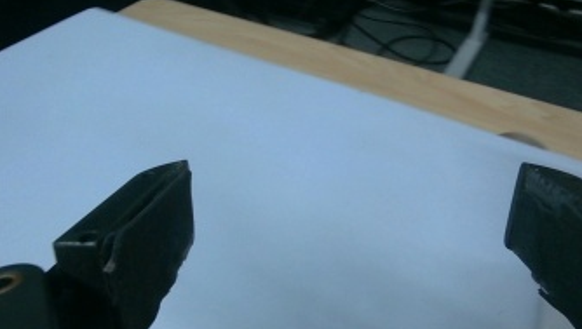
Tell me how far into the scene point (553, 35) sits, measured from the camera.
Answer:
~157.1 cm.
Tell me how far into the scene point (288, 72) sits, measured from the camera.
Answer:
~39.4 cm.
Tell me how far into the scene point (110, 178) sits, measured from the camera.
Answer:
~30.6 cm.
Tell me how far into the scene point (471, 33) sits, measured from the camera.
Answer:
~151.5 cm.
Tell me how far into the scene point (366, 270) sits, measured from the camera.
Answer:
~23.9 cm.
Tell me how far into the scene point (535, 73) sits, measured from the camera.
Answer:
~140.1 cm.
